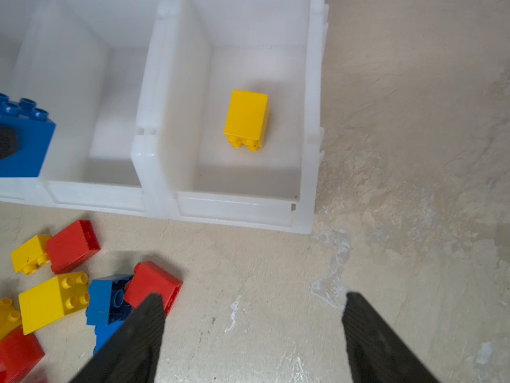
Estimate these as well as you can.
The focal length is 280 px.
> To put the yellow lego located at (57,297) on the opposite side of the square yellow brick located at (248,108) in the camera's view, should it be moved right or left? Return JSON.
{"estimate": "right"}
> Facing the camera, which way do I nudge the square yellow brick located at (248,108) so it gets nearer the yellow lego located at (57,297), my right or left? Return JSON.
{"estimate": "right"}
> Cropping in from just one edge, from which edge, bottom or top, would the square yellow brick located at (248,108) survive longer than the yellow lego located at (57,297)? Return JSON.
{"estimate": "bottom"}
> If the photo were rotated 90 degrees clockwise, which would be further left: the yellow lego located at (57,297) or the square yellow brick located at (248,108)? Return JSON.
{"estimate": "the yellow lego"}
